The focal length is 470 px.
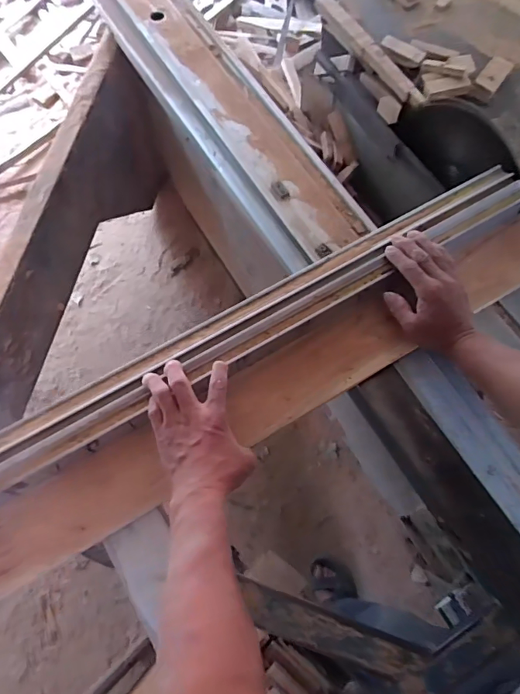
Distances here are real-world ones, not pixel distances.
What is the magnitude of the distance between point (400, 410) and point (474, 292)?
215 mm

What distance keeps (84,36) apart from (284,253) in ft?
5.79

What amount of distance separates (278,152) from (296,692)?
0.89m

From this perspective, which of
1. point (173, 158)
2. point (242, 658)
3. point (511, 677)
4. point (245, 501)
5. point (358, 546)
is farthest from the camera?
point (173, 158)

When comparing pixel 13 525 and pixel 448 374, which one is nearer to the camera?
pixel 13 525

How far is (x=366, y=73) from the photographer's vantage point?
0.88 m

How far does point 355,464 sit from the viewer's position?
4.276ft

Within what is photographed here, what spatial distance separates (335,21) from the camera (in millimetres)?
908

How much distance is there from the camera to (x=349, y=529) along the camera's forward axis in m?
1.26

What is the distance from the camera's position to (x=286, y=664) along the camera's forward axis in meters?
0.71

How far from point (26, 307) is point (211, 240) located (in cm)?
70.1

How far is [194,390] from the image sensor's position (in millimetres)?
558

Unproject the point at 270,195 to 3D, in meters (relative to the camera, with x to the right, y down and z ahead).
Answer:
(0.021, -0.259, 0.847)

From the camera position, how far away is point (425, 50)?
86.0 cm

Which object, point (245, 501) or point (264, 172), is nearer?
point (264, 172)

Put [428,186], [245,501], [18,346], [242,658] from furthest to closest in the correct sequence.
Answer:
[245,501] > [18,346] > [428,186] > [242,658]

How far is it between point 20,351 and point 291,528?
0.85m

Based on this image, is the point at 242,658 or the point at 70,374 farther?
the point at 70,374

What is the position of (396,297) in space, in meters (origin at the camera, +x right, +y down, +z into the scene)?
(0.179, -0.063, 0.617)

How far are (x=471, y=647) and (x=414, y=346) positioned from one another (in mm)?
374

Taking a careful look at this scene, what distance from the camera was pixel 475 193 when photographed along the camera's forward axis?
67.1 cm

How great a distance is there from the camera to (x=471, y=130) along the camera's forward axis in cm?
74.7

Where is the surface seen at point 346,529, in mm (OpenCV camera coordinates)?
(243, 512, 1267)
